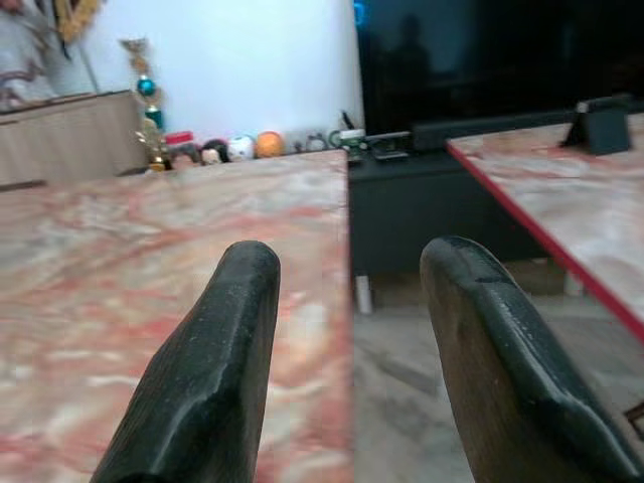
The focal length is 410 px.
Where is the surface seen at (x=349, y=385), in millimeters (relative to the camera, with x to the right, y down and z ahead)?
(14, 90, 253)

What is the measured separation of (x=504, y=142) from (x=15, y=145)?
114.0 centimetres

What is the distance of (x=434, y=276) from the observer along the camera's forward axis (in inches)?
3.77

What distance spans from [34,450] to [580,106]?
0.74m

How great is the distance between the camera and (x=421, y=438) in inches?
40.93

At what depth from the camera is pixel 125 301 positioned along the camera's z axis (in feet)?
1.27

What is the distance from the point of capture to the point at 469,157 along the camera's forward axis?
0.68m

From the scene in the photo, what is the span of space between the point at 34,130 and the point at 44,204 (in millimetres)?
381

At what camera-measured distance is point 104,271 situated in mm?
456

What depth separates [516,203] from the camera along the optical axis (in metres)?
0.47

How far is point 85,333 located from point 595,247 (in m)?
0.45

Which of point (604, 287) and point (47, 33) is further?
point (47, 33)

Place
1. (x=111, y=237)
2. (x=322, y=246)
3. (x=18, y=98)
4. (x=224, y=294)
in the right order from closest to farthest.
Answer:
(x=224, y=294) < (x=322, y=246) < (x=111, y=237) < (x=18, y=98)

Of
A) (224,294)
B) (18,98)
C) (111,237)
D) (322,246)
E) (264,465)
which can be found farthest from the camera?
(18,98)

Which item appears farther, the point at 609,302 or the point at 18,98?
the point at 18,98

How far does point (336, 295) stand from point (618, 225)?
27.7cm

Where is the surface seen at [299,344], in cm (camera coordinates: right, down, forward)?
(-2.0, 7.4, 29.3)

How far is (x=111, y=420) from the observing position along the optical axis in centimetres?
25.2

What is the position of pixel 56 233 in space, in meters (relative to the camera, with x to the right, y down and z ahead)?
(-0.407, -0.011, 0.608)

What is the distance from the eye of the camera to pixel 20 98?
1.25 meters

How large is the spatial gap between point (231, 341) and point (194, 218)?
1.797ft

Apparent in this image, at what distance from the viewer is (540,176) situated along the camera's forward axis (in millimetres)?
537

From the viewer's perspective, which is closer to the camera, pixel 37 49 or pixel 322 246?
pixel 322 246
